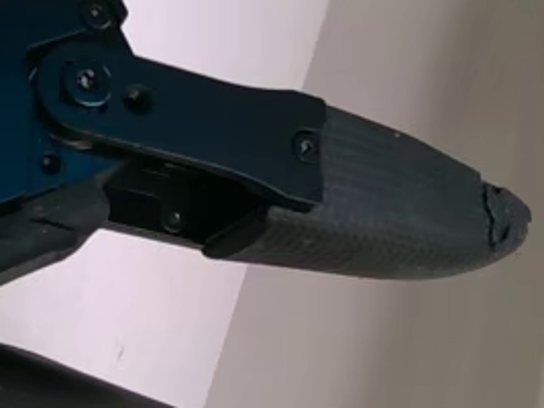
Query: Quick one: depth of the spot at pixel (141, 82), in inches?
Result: I'd estimate 3.5 in.
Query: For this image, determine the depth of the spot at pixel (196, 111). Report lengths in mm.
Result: Roughly 92 mm.
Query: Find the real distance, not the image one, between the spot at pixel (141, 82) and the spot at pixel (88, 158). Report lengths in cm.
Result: Somewhere around 1.1 cm.
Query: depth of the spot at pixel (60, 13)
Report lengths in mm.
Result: It's about 89 mm away.
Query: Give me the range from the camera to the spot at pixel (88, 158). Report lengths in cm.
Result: 8.7 cm or so.
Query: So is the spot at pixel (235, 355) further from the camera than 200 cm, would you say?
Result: no
